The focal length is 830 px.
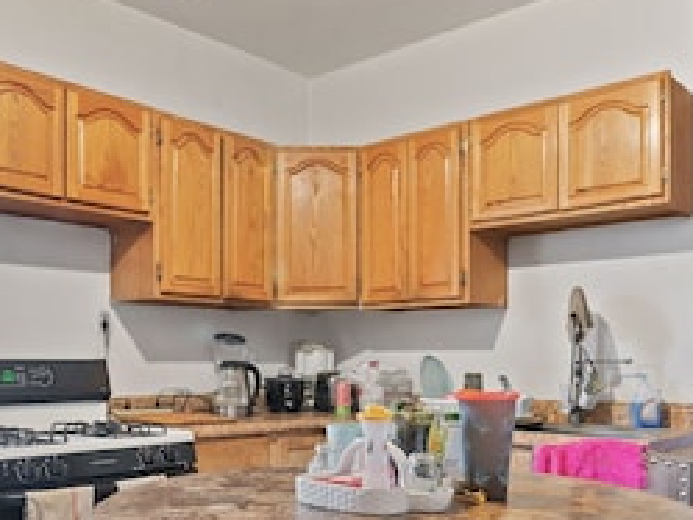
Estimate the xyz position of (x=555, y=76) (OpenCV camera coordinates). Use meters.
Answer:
(0.87, -0.75, 3.74)

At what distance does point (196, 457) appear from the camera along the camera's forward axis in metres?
2.96

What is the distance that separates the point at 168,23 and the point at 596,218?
2105 mm

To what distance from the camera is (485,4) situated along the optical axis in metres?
3.84

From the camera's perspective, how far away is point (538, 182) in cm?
343

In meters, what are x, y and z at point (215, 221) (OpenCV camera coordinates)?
(-0.58, -0.16, 3.66)

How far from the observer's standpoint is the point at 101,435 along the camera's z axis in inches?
110

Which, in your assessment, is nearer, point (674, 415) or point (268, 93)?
point (674, 415)

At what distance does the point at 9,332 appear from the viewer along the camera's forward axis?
313 centimetres

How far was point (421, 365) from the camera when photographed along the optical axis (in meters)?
4.11

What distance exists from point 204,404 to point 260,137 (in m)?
1.43

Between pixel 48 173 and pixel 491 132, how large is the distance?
5.88 ft

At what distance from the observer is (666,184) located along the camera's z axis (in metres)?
3.07

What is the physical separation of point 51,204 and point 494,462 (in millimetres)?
2149

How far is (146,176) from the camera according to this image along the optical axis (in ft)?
11.0

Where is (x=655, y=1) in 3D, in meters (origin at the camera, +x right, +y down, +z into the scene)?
(1.18, -0.98, 3.48)

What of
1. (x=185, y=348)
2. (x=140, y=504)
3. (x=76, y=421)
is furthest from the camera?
(x=185, y=348)

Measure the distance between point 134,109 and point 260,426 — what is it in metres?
1.35

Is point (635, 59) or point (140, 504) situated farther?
point (635, 59)

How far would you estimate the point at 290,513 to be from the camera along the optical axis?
4.18ft

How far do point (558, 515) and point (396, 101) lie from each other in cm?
324

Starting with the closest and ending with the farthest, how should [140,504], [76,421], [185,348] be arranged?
[140,504] → [76,421] → [185,348]

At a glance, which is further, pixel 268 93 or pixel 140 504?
pixel 268 93
